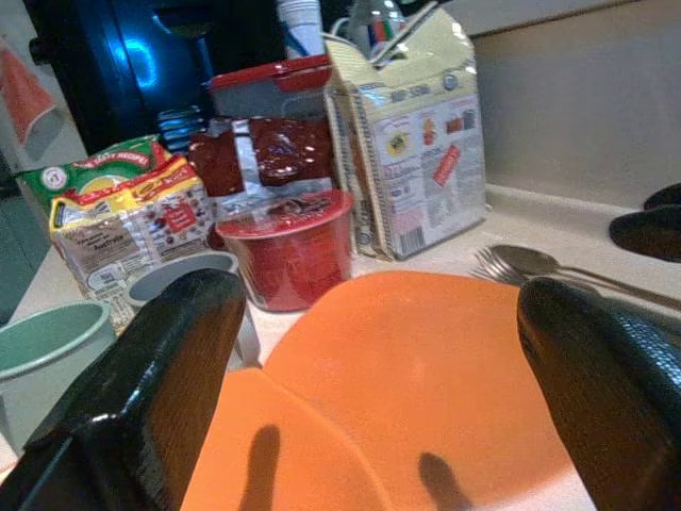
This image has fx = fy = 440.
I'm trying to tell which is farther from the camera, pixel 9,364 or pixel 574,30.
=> pixel 574,30
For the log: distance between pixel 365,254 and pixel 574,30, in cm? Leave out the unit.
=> 27.8
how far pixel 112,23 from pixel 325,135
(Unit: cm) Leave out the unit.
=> 28.2
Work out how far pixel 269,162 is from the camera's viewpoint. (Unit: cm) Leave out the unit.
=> 44.4
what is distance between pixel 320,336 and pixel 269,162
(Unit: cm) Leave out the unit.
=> 20.5
